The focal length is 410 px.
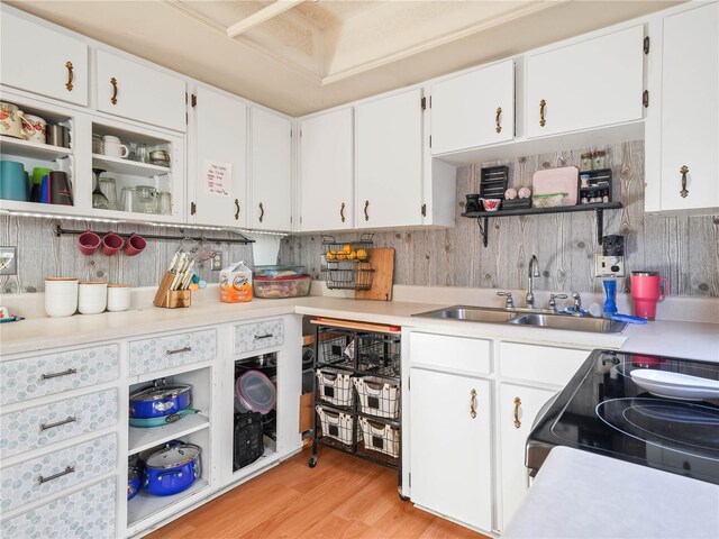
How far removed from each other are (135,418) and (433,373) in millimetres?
1397

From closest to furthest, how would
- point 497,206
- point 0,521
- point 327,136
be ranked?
1. point 0,521
2. point 497,206
3. point 327,136

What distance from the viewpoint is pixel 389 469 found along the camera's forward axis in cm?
236

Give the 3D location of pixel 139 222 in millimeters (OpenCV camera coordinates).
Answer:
(-1162, -247, 2176)

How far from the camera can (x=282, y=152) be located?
2807 mm

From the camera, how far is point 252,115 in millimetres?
2604

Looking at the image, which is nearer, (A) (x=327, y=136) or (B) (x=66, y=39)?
(B) (x=66, y=39)

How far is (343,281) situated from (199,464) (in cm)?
140

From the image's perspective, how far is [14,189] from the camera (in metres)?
1.71

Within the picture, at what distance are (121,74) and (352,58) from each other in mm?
1164

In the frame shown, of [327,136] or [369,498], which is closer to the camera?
[369,498]

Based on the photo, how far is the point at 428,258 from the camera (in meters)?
2.62

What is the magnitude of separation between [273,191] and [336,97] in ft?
2.38

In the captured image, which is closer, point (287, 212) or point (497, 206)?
point (497, 206)

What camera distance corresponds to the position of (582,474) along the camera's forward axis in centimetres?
50

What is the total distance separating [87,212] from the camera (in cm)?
188

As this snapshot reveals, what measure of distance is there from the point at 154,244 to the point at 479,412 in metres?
1.99

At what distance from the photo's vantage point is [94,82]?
189 centimetres

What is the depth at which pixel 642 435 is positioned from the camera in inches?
25.2

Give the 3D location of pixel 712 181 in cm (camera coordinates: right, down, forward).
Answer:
(137, -34, 159)

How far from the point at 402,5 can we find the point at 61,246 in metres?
2.09

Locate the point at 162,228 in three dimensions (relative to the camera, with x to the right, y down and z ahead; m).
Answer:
(-1.18, -0.24, 2.46)

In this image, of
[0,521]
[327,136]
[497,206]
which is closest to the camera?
[0,521]
